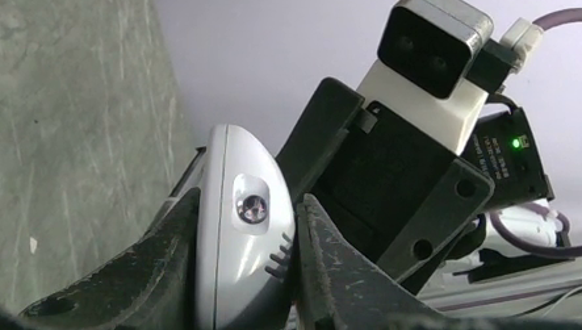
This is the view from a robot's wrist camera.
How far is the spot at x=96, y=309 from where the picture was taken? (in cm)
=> around 7.6 cm
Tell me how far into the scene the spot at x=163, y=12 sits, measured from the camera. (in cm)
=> around 74.2 cm
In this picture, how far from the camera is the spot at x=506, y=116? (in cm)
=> around 32.8 cm
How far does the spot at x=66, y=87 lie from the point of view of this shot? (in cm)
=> around 43.3 cm
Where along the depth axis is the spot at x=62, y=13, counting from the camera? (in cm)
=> around 45.0 cm
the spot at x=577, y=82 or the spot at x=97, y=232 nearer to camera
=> the spot at x=97, y=232
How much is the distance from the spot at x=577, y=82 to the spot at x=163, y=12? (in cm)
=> around 57.7 cm
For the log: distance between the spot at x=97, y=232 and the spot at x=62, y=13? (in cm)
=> around 17.8 cm
